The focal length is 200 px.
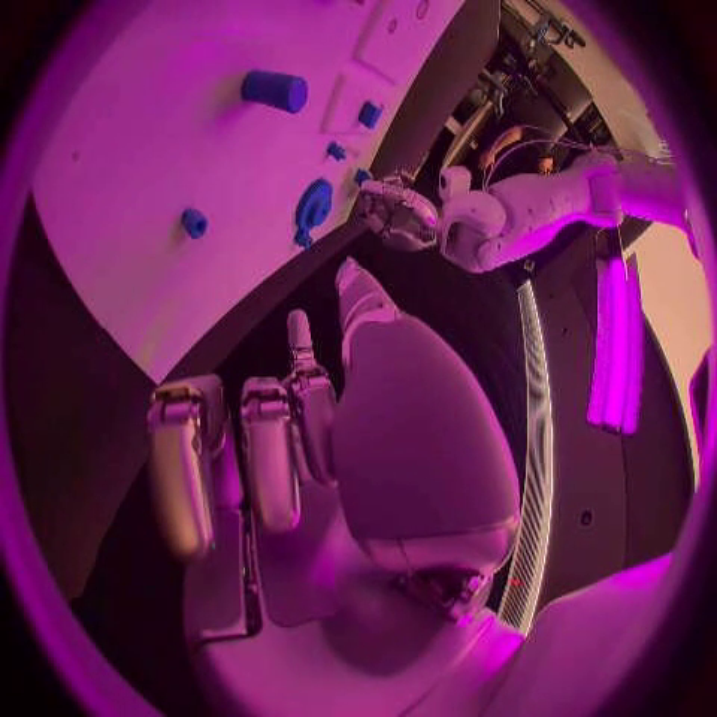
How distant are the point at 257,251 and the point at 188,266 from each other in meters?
0.091

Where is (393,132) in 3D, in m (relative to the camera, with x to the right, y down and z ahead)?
(0.071, -0.309, 0.260)

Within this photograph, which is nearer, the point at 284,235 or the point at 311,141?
the point at 311,141

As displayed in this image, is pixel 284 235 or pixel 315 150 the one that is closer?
pixel 315 150

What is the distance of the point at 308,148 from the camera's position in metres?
0.156

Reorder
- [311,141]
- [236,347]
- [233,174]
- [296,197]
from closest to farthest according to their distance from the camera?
1. [233,174]
2. [311,141]
3. [296,197]
4. [236,347]

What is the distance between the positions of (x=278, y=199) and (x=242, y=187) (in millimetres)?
57

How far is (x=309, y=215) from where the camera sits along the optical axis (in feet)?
0.759

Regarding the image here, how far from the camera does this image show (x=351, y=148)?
0.214 metres

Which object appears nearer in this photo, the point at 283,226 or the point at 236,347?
the point at 283,226

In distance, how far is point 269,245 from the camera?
0.718 ft

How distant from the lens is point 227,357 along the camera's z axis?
30.5 centimetres

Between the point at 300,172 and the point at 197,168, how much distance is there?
0.404ft

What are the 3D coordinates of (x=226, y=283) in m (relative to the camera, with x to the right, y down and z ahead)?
(-0.135, -0.064, 0.188)

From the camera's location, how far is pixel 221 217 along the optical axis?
126mm

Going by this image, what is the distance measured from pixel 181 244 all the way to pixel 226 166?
0.053 m

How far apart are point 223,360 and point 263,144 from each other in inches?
10.78

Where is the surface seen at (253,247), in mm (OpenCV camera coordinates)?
(-107, -96, 192)

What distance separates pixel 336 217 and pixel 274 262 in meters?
0.152

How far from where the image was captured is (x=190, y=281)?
136mm

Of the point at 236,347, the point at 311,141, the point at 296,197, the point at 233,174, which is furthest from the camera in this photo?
the point at 236,347

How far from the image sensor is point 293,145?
0.138 meters

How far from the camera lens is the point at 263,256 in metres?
0.222
